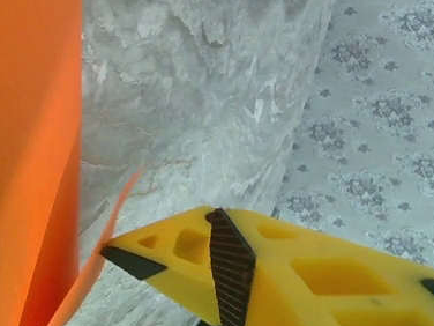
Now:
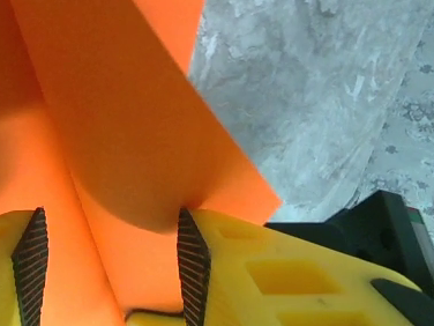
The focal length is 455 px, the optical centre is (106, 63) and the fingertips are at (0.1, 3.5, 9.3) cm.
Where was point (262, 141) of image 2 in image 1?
[165, 158]
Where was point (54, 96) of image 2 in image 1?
out of view
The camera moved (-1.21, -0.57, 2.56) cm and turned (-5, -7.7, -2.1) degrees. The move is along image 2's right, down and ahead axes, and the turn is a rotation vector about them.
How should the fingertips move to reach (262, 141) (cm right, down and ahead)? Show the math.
Same point in image 1: (165, 158)
Lens distortion: small
Without the rotation = (165, 158) rotated by (5, 7.7, 2.1) degrees = (224, 122)
Parallax in x = 224 − 262 = -38 px
Pixels from centre = 224 − 106 = 118 px
Depth = (focal length × move right − pixels from centre × move ahead) ÷ parallax = (455 × (-1.21) − 118 × 2.56) ÷ (-38) = (-550.55 − 302.08) ÷ (-38) = -852.63 ÷ (-38) = 22.4 cm
Right of the camera = (x − centre x) × depth ÷ focal length = (262 − 106) × 22.4 ÷ 455 = 7.7 cm
Down from the camera = (y − centre y) × depth ÷ focal length = (141 − 63) × 22.4 ÷ 455 = 3.8 cm
From the fingertips = (right, down, depth) − fingertips = (7.7, 3.8, 22.4) − (0.1, 3.5, 9.3) = (7.6, 0.3, 13.1) cm
If I closed now, would that point be between the fingertips? no
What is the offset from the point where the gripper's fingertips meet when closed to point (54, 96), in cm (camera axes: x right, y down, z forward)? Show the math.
Same point in image 1: out of view, so can't triangulate
Depth ≈ 9.1 cm
Right of the camera = (x − centre x) × depth ÷ focal length = (54 − 106) × 9.1 ÷ 455 = -1.0 cm
Down from the camera = (y − centre y) × depth ÷ focal length = (96 − 63) × 9.1 ÷ 455 = 0.7 cm
From the fingertips = (right, down, depth) − fingertips = (-1.0, 0.7, 9.1) − (0.1, 3.5, 9.3) = (-1.1, -2.8, -0.2) cm
If I closed now, would that point be between the fingertips? no
